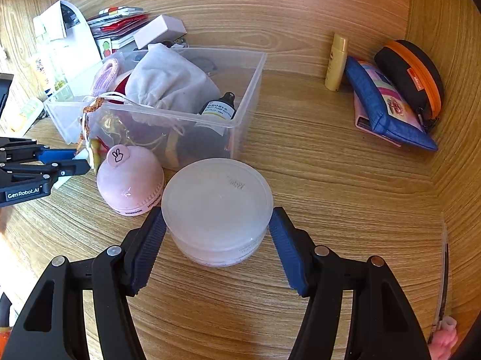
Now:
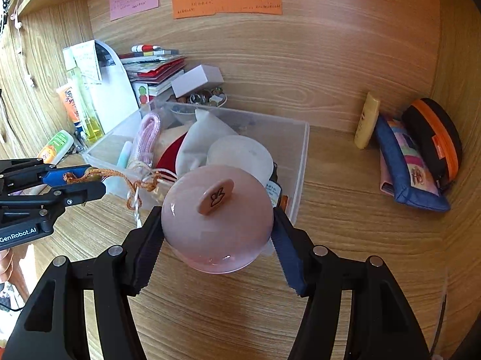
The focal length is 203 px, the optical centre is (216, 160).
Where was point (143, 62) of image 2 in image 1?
[107, 19]
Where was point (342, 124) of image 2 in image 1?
[310, 68]
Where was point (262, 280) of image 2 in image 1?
hidden
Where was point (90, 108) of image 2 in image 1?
[59, 73]
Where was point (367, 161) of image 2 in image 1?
[340, 101]
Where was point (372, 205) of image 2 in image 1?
[347, 139]
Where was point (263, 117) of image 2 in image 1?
[220, 51]
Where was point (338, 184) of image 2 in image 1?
[306, 118]
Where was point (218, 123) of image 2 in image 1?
[170, 52]
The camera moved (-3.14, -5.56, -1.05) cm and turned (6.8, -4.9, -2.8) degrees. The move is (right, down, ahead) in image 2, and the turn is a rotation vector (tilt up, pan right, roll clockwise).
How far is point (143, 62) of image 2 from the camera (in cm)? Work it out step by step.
In image 1: (107, 19)
Lens distortion: too large to triangulate
Depth ≈ 31.7 cm
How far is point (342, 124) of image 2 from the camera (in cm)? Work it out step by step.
In image 1: (310, 68)
Lens distortion: too large to triangulate
Depth ≈ 34.2 cm
